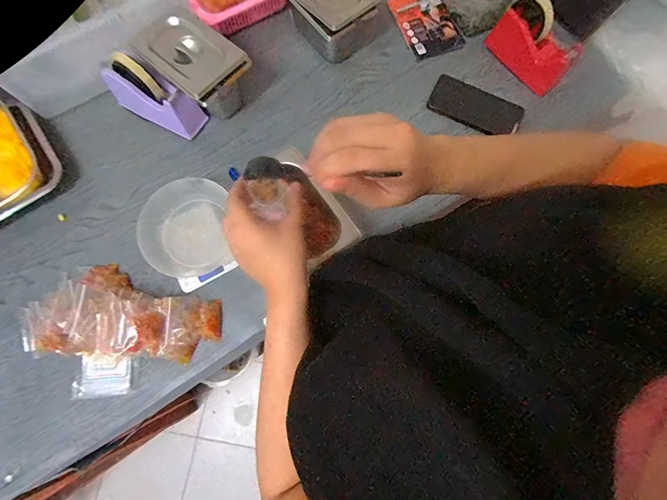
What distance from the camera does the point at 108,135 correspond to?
24.07 inches

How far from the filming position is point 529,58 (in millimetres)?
602

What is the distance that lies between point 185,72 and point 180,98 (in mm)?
70

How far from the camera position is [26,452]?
50.4 cm

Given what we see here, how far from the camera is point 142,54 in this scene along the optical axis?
53.4 centimetres

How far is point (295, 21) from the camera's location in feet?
2.135

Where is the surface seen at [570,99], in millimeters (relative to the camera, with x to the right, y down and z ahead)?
(527, -334, 744)

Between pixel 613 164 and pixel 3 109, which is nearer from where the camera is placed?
pixel 613 164

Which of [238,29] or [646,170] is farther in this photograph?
[238,29]

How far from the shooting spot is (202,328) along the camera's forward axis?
1.737ft

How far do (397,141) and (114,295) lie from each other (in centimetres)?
49.0

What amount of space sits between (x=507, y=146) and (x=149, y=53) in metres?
0.554

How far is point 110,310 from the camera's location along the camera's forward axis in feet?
1.606

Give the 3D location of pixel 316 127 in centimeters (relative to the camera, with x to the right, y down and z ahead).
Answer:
(-3.1, -23.3, 63.4)

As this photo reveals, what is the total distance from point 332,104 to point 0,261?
0.640 metres

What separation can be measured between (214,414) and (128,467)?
12.50 inches

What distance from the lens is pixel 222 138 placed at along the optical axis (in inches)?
24.54

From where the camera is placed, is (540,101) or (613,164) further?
(540,101)

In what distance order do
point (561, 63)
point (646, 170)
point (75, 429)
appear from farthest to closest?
point (561, 63)
point (75, 429)
point (646, 170)

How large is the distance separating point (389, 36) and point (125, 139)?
53.9cm

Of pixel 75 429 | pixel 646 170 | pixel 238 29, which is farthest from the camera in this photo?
pixel 238 29

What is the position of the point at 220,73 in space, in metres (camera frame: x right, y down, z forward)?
(-0.176, -0.276, 0.522)

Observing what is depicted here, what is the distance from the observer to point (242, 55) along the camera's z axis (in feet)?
1.730
